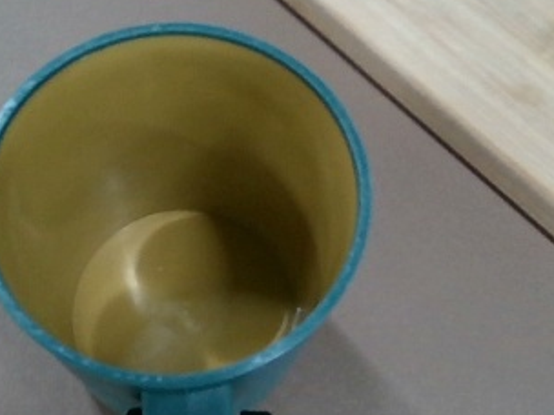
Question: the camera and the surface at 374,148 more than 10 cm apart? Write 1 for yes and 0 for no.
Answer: 1

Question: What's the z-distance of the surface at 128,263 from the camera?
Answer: 21.7 cm

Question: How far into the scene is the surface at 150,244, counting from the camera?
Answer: 21.8 cm

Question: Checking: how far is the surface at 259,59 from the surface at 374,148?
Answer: 11.7 cm

